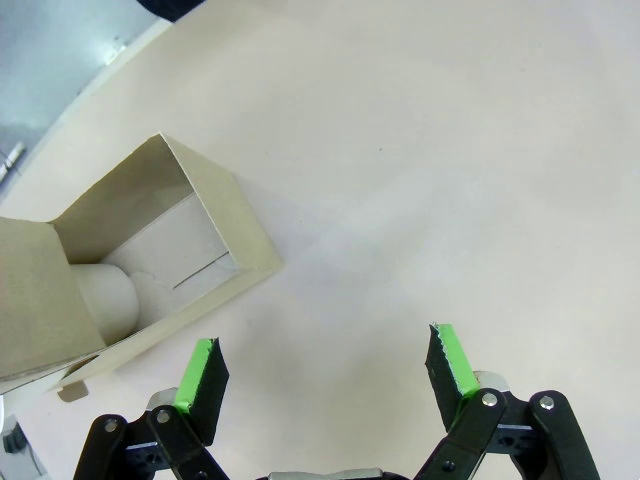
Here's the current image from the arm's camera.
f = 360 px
nearest pick (the spot at 616,321, the spot at 145,163):
the spot at 145,163
depth of the spot at 269,36:
26.3 centimetres
estimated depth of the spot at 422,14:
24.8 centimetres
estimated depth of the spot at 446,181:
23.7 centimetres
spatial distance the spot at 112,453 to the spot at 576,320:
28.4 centimetres
the spot at 576,320 depth from viewpoint:
21.6 centimetres
